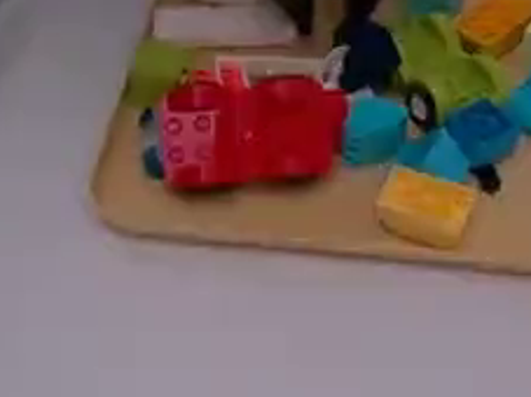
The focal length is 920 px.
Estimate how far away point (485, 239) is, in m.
0.512
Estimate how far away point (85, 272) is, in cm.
49.1
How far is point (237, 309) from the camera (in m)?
0.476
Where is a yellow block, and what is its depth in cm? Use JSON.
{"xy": [429, 211], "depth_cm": 49.6}
